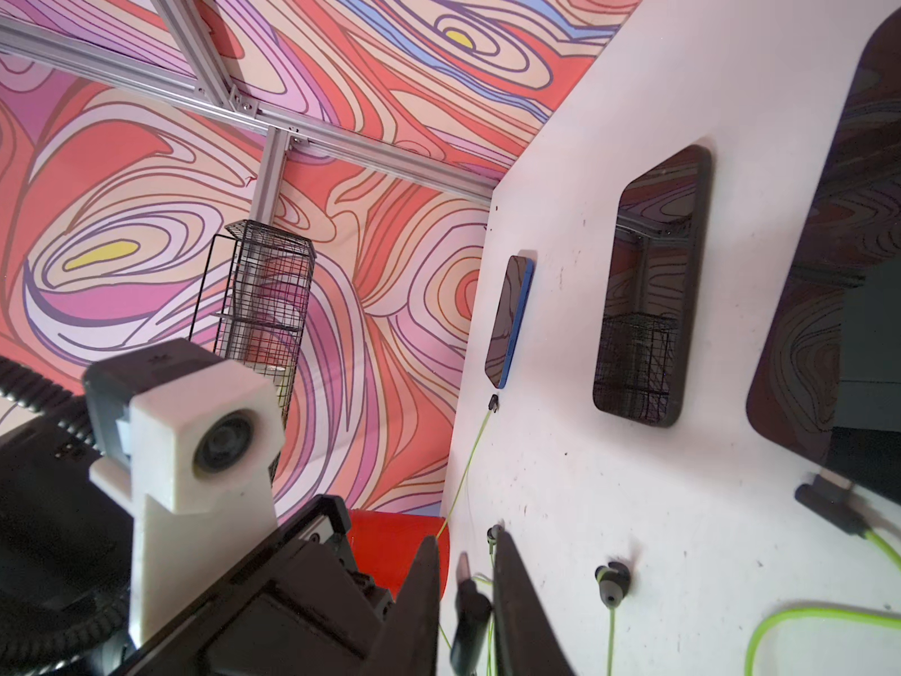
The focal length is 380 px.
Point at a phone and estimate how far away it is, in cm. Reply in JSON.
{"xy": [647, 286], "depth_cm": 23.5}
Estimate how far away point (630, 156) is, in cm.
29.2
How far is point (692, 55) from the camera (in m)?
0.24
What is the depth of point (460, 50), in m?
0.46
